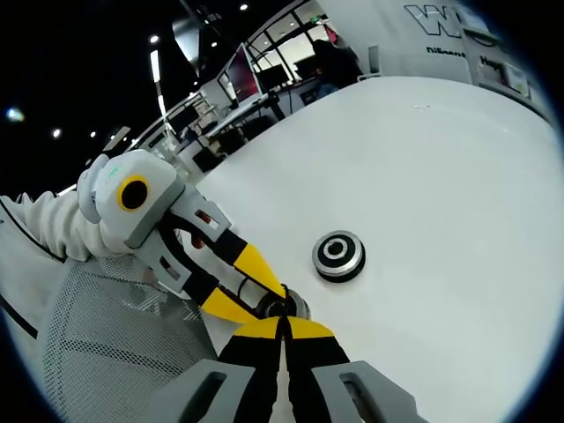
Query: Point column 307, row 197 closer than point column 256, row 320? Write 1 for yes and 0 for no.
Result: 0
Query: distance camera point column 397, row 229
Give it in meters. Leave out the unit.
Result: 0.149
Query: Tell me if point column 390, row 249 is nearer to the camera than 0.3 metres. Write 1 for yes and 0 for no.
Result: 1
Query: Tell me: point column 213, row 274 or point column 192, row 233, which is nearer the camera?
Result: point column 192, row 233
Query: What depth does the camera see point column 438, row 231 at (meters)? Leave out the unit.
Result: 0.126
